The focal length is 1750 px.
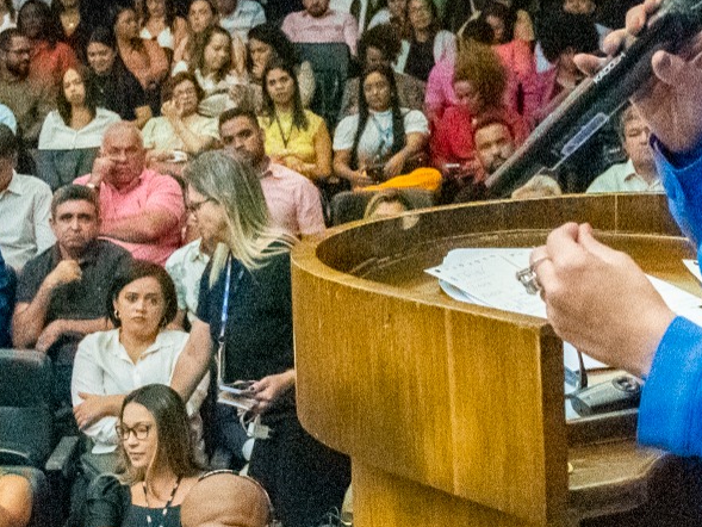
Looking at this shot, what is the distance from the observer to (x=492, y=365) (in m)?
1.14

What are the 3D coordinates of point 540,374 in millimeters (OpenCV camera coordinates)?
(117, 69, 1100)

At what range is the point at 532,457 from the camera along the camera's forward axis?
1.12 m

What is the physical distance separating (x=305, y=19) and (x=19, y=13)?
1.56m

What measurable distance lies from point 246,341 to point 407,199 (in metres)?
0.60

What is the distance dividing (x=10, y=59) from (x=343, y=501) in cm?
417

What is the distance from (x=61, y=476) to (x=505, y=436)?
10.4 ft

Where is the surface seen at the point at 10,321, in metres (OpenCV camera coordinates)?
(-1.03, 0.18, 5.28)

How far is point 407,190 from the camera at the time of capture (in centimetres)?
488

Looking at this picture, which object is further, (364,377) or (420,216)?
(420,216)

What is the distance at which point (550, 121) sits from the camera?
4.31 ft

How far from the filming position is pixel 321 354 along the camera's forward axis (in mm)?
1335

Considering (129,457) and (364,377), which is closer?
(364,377)

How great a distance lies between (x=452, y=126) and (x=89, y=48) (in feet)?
6.09

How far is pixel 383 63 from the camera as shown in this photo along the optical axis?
697cm

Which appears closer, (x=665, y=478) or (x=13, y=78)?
(x=665, y=478)

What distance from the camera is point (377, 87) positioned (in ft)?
22.6

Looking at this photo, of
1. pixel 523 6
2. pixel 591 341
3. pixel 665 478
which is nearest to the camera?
pixel 591 341

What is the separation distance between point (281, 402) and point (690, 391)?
3.36 m

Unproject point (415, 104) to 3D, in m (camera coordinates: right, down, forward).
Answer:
(0.27, -0.66, 7.22)

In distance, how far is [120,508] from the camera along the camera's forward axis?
394cm

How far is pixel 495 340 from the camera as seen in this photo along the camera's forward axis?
1.14m

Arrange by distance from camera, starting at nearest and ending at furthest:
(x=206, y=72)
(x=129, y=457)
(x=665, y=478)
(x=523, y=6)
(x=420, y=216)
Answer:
1. (x=665, y=478)
2. (x=420, y=216)
3. (x=129, y=457)
4. (x=206, y=72)
5. (x=523, y=6)
